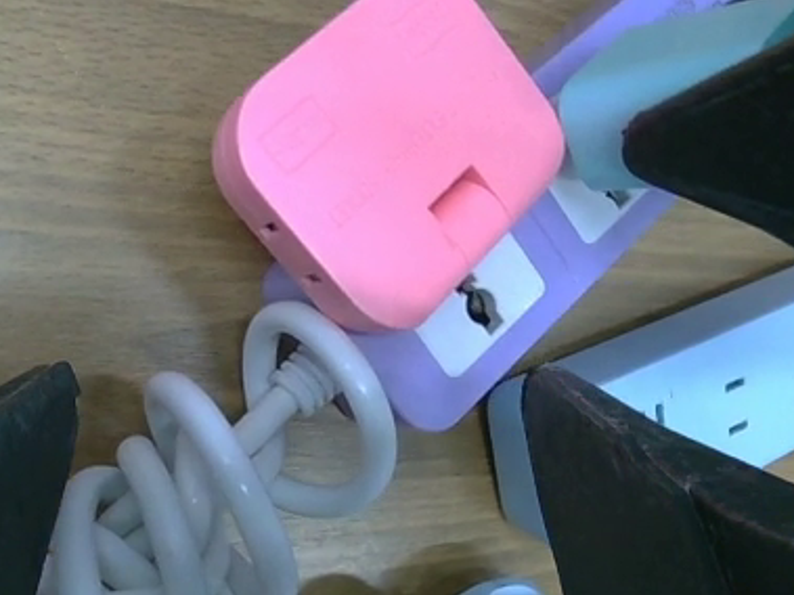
Q1. what's the camera-frame offset from the purple strip near column 464, row 386 to the pink cube near column 380, row 145 (left/right, up/down, forward/back)?
a. left by 20 mm, up by 48 mm, back by 23 mm
b. left by 20 mm, down by 48 mm, back by 23 mm
A1. a. left by 20 mm, up by 48 mm, back by 23 mm

Q2. Would the teal plug near column 663, row 72 need to travel left to come in line with the gripper, which stays still?
a. No
b. Yes
A2. b. Yes

Q3. On the screen, to get to the purple strip near column 464, row 386, which vertical direction does the teal plug near column 663, row 72 need to take?
a. down
b. up
A3. a. down

